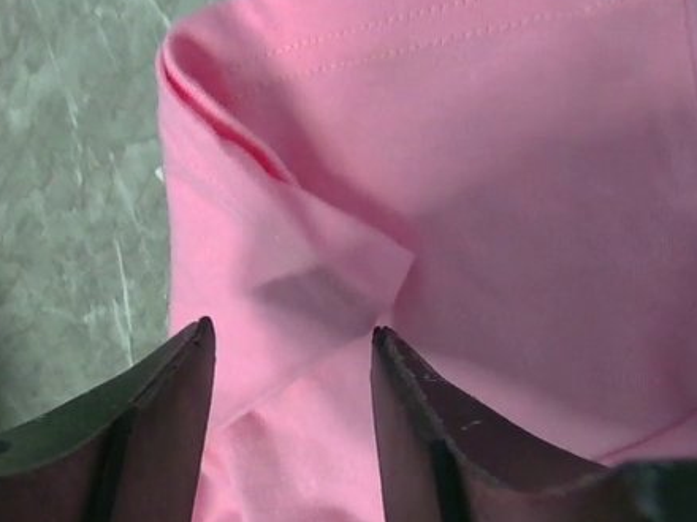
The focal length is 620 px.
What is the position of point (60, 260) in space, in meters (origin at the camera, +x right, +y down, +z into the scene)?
(-0.097, 0.000, 0.205)

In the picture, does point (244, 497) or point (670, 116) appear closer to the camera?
point (670, 116)

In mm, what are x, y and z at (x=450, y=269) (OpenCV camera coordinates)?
(23, 2, 144)

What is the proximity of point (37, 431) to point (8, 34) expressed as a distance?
0.477 feet

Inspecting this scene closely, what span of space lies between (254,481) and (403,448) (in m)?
0.107

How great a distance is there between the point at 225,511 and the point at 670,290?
0.150 metres

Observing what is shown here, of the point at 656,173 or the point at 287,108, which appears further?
the point at 287,108

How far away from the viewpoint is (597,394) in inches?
5.36

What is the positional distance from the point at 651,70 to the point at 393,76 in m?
0.050

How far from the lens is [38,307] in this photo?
21.9 cm

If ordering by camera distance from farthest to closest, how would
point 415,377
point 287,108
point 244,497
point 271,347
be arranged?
point 244,497 → point 271,347 → point 287,108 → point 415,377

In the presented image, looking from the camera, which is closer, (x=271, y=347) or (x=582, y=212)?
(x=582, y=212)

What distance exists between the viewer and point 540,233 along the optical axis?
0.433 ft

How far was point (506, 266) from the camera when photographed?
0.451 feet

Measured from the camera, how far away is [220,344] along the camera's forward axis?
17.3 centimetres

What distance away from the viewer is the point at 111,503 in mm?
75

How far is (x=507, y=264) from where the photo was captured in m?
0.137

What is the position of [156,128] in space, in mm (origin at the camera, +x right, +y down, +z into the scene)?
(-53, -36, 167)

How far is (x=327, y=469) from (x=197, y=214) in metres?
0.082

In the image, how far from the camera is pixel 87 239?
0.640 feet

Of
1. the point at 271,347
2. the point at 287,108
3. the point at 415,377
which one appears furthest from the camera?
the point at 271,347

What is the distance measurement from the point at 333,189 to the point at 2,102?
4.67 inches

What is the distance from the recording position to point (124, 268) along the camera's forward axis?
192 mm
